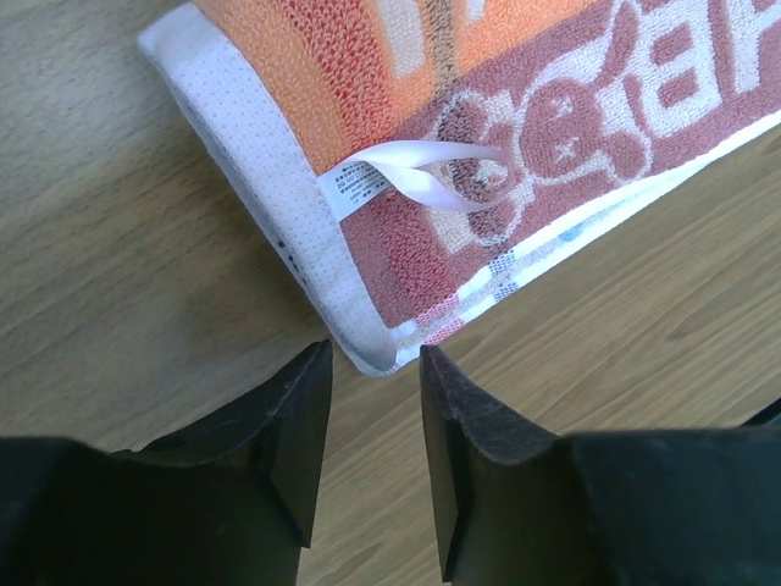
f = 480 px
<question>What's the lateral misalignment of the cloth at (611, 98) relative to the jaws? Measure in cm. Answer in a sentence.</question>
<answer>Measured sideways from the fingers, the position of the cloth at (611, 98) is 7.6 centimeters right.</answer>
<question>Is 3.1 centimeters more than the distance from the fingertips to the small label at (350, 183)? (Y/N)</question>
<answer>N</answer>
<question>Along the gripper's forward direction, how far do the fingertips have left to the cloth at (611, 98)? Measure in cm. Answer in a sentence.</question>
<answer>Measured along the approach axis, the fingertips are short of the cloth at (611, 98) by 6.5 centimeters.</answer>
